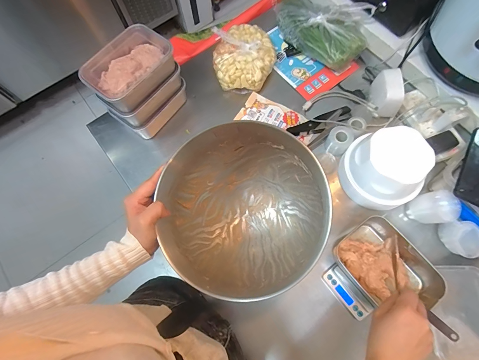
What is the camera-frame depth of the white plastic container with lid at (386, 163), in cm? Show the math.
Edges: (338, 163), (435, 163)
Real size across the view ≈ 20.2 cm
Size in pixels = 435 - 338 = 97 px
Focal length ≈ 270 px
Depth = focal length * real size / size in pixels = 270 * 20.2 / 97 = 56.2 cm
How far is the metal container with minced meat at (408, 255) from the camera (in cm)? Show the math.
Edges: (353, 229), (430, 309)
Real size across the view ≈ 21.5 cm
Size in pixels = sqrt((430 - 353)^2 + (309 - 229)^2) = 111 px
Depth = focal length * real size / size in pixels = 270 * 21.5 / 111 = 52.3 cm
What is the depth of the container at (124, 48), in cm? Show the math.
Edges: (99, 96), (161, 35)
Real size across the view ≈ 18.4 cm
Size in pixels = sqrt((161 - 99)^2 + (96 - 35)^2) = 87 px
Depth = focal length * real size / size in pixels = 270 * 18.4 / 87 = 57.1 cm
